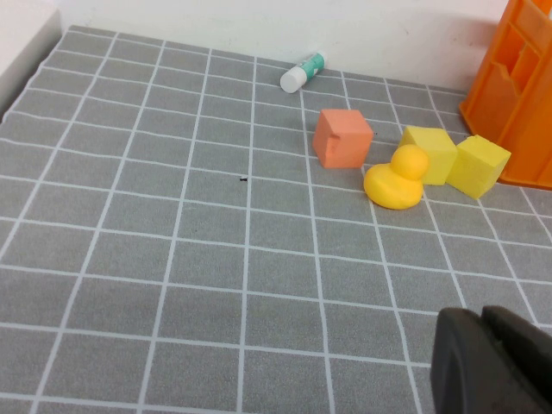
is the yellow duck at (393, 185) over 0.02 m wide
=> yes
Can you tell how far the yellow duck at (393, 185) is from the camera? Use meters. Reply in plain English.
=> Roughly 0.420 m.
